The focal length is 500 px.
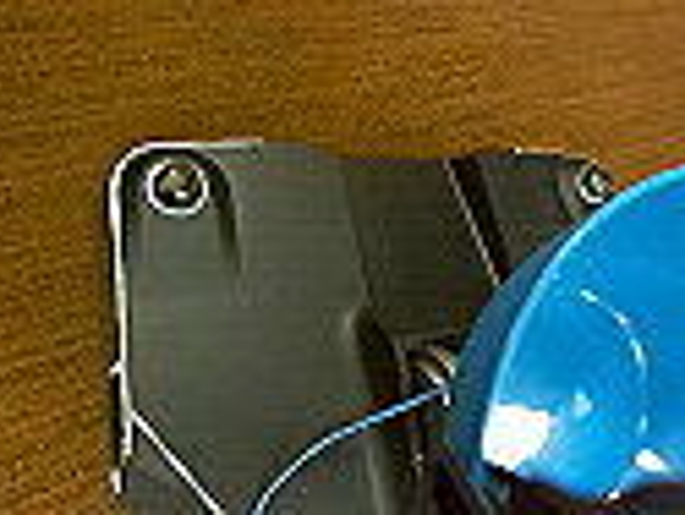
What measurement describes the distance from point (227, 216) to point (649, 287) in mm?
392

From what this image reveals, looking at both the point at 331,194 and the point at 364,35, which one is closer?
the point at 331,194

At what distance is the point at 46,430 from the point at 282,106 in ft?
1.820

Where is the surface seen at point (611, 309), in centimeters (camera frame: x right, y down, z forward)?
(10.8, 2.1, 19.4)

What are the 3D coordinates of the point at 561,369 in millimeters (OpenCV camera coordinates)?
(85, 44, 188)

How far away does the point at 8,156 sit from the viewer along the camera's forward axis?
72.1 centimetres

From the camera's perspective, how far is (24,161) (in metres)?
0.719

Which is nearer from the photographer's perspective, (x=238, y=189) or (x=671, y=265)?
(x=671, y=265)

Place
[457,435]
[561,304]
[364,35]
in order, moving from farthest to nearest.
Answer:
[364,35]
[561,304]
[457,435]

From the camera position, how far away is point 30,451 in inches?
26.59

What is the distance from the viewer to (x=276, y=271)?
487 mm

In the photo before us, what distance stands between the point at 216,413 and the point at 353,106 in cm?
51.7

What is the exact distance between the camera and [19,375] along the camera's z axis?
67.8 centimetres

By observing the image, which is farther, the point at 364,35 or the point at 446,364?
the point at 364,35

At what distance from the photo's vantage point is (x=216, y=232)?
485 millimetres

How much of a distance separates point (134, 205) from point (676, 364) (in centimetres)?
43.8

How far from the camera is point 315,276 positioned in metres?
0.494

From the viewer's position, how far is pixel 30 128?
0.701 metres

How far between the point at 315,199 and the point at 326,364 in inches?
6.87

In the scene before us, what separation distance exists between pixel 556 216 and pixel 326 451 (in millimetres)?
430

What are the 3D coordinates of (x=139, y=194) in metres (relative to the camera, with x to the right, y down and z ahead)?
(-0.187, -0.059, 0.474)

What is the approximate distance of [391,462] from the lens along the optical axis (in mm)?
427

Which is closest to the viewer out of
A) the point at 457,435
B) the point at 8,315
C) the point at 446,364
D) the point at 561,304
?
the point at 457,435
